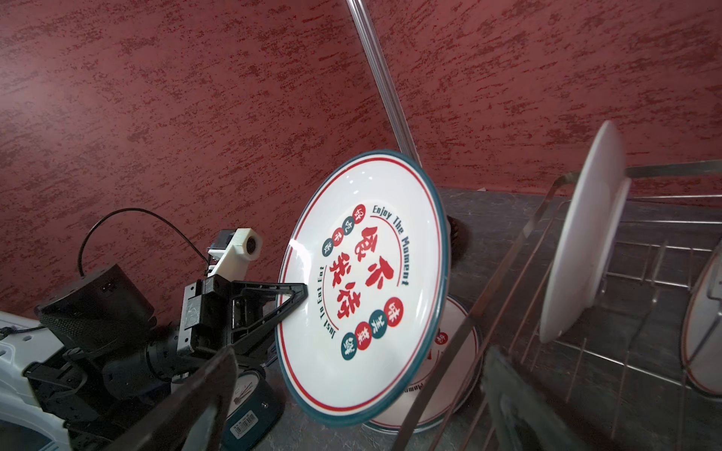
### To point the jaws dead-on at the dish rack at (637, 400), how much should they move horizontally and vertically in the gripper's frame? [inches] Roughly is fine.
Right: 10 in; down: 6 in.

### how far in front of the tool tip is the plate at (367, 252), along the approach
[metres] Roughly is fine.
0.12 m.

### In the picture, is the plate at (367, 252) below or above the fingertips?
Above.

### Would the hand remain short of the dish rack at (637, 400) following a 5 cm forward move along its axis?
Yes.

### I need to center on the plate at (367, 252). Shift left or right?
Right.

